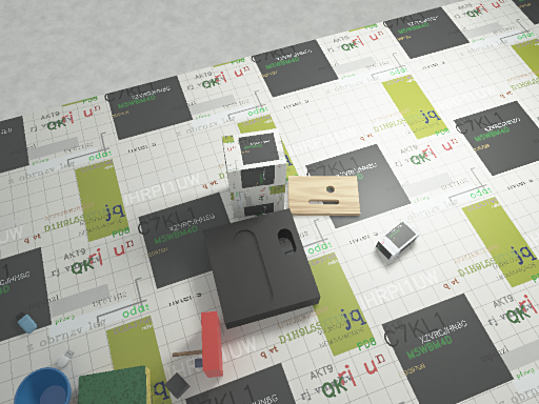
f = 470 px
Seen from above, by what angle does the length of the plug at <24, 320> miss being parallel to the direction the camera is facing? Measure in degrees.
49
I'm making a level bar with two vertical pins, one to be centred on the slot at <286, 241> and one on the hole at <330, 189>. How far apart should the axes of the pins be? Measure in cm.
16.2
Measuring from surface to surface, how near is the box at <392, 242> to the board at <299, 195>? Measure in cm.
6.8
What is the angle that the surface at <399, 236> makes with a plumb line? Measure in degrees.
90
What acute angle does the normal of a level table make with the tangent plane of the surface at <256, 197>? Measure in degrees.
0
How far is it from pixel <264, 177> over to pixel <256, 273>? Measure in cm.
17.4
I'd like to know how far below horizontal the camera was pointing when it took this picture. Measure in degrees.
61
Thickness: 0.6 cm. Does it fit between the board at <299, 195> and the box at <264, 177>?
yes
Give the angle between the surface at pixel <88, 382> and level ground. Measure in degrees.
0
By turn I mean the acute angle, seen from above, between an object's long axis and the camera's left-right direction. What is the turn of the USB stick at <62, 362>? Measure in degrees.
62
